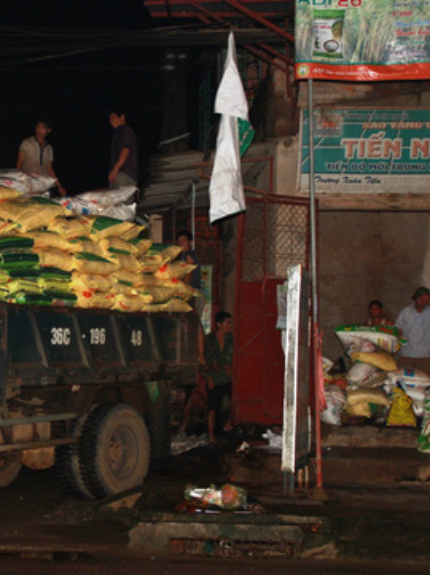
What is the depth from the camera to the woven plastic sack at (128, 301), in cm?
992.6
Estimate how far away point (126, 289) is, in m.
9.80
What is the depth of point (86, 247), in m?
9.40
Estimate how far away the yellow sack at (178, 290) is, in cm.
1102.0
